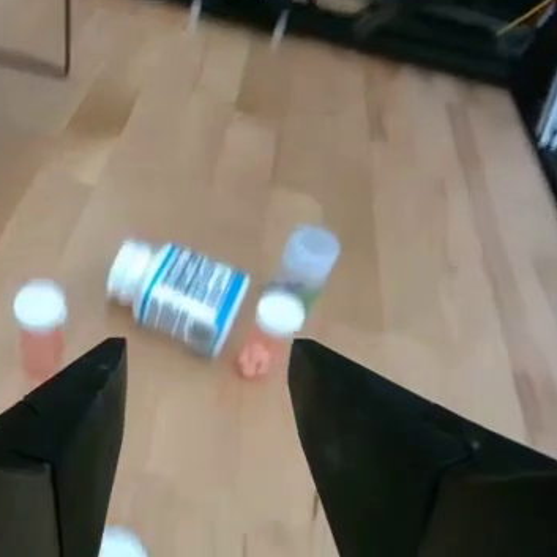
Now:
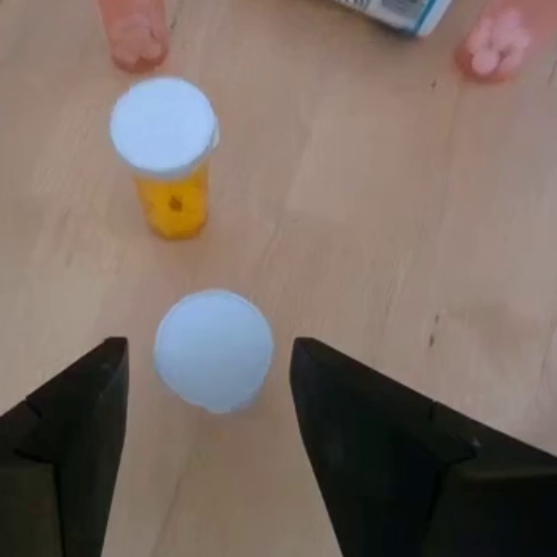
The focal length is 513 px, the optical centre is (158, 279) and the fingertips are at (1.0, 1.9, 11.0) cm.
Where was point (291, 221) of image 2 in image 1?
[149, 480]
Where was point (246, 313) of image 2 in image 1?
[130, 544]
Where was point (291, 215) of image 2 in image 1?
[148, 477]
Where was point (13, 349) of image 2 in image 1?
out of view
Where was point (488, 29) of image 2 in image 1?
[248, 352]
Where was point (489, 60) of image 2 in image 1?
[252, 368]
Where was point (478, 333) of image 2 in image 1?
[269, 543]
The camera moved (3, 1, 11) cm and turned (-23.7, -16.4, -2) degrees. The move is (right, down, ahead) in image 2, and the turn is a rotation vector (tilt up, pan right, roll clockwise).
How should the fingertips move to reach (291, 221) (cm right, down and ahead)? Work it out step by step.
Match in image 1: (149, 480)
Lens distortion: small
With the camera's turn undone = (149, 480) rotated by (23.7, 16.4, 2) degrees = (293, 262)
Shift in y = 262 - 221 = 41 px
Pixels from centre = 262 - 279 = -17 px
Depth = (focal length * move down - pixels from centre * move ahead) / shift = (513 * 1 - (-17) * 11) / 41 = (513 - (-187)) / 41 = 700 / 41 = 17.1 cm
Right of the camera = (x - centre x) * depth / focal length = (291 - 158) * 17.1 / 513 = 4.4 cm
Down from the camera = (y - centre y) * depth / focal length = (221 - 279) * 17.1 / 513 = -1.9 cm
From the fingertips = (right, down, depth) - fingertips = (4.4, -1.9, 17.1) - (1.0, 1.9, 11.0) = (3.4, -3.8, 6.1) cm
Is that point where the fingertips would close? no
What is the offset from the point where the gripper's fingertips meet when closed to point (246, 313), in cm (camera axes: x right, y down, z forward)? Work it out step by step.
Match in image 1: (130, 544)
Lens distortion: small
With the camera's turn undone = (130, 544) rotated by (23.7, 16.4, 2) degrees = (271, 315)
Shift in x = 271 - 246 = 25 px
Pixels from centre = 271 - 158 = 113 px
Depth = (focal length * move right - pixels from centre * move ahead) / shift = (513 * 3 - 113 * 11) / 25 = (1539 - 1243) / 25 = 296 / 25 = 11.8 cm
Right of the camera = (x - centre x) * depth / focal length = (246 - 158) * 11.8 / 513 = 2.0 cm
Down from the camera = (y - centre y) * depth / focal length = (313 - 279) * 11.8 / 513 = 0.8 cm
From the fingertips = (right, down, depth) - fingertips = (2.0, 0.8, 11.8) - (1.0, 1.9, 11.0) = (1.0, -1.1, 0.8) cm
Is that point where the fingertips would close? maybe
